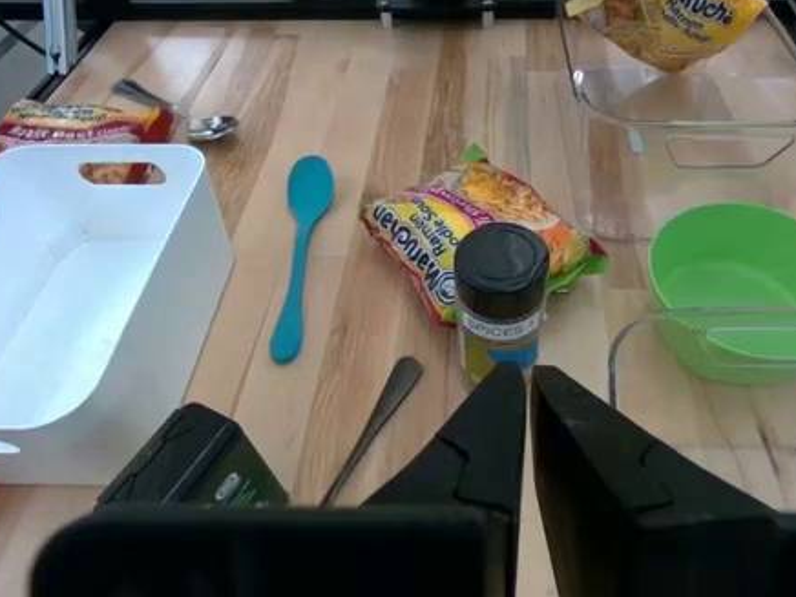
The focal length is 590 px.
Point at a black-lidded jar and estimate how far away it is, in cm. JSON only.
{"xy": [502, 254], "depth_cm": 27.4}
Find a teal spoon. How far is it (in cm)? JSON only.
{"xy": [313, 183], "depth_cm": 45.3}
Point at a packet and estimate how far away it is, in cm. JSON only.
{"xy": [418, 221], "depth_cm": 38.0}
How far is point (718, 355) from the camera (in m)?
0.322
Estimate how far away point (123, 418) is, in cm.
28.4
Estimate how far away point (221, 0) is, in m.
0.653
